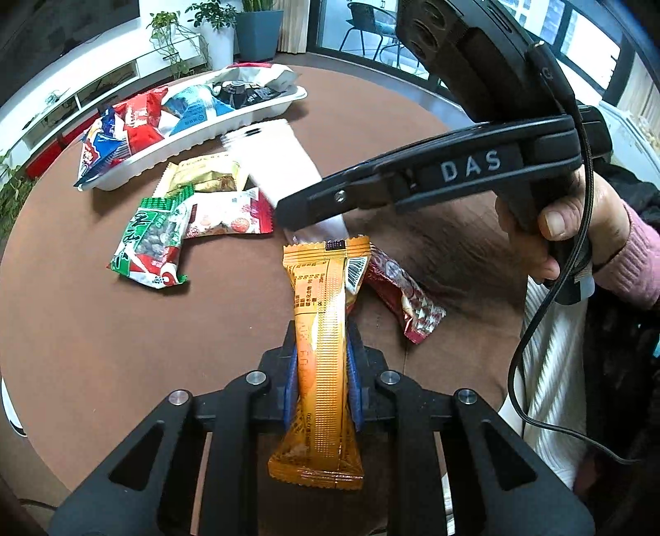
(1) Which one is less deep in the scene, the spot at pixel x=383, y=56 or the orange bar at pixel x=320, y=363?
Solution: The orange bar at pixel x=320, y=363, it seems.
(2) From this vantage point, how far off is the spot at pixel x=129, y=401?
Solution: Looks like 11 cm.
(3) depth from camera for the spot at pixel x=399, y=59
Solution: It's 209 cm away.
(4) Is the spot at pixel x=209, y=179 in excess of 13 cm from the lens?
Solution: yes
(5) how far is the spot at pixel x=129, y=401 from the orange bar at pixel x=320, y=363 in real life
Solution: Close to 13 cm.
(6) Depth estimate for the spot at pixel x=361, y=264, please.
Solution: It's about 12 cm away.
